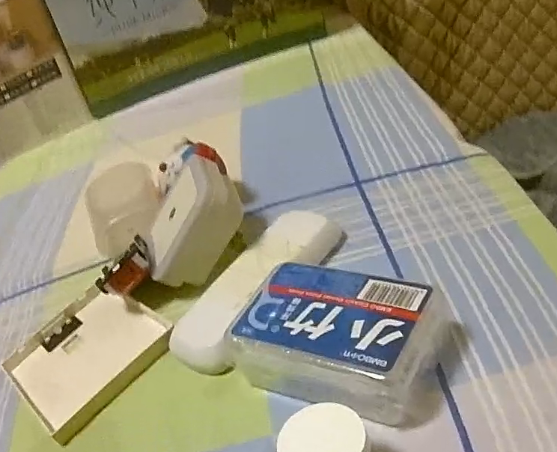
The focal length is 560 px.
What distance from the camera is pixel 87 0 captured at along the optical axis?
0.53m

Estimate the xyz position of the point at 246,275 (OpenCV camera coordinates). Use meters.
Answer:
(-0.017, 0.025, 0.290)

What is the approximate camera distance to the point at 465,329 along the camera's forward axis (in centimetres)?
24.0

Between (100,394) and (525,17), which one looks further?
(525,17)

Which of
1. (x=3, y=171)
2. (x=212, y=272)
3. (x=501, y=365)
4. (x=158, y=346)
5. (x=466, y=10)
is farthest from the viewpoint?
(x=466, y=10)

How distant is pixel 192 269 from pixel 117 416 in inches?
3.54

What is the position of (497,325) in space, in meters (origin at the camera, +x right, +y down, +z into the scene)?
(0.099, 0.043, 0.237)

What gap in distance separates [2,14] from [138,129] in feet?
0.69

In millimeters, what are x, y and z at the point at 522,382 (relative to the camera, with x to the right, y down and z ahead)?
(100, 62, 208)

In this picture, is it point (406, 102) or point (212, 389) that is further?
point (406, 102)

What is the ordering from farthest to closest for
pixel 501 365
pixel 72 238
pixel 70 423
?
1. pixel 72 238
2. pixel 70 423
3. pixel 501 365

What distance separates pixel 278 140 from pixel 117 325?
0.648 ft

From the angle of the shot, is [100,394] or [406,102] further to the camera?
[406,102]

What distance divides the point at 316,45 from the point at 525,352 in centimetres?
46.6

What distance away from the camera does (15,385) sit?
0.30 meters

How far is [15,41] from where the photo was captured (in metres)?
0.54

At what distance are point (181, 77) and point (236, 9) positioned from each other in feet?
0.31

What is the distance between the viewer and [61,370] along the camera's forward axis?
0.30m

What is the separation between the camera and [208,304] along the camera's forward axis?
0.28 meters

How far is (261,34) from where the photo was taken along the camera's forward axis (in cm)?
59.6

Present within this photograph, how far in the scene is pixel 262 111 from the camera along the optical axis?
491mm

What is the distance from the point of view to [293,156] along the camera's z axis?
1.342 ft

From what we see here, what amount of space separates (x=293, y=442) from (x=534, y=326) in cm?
12.5
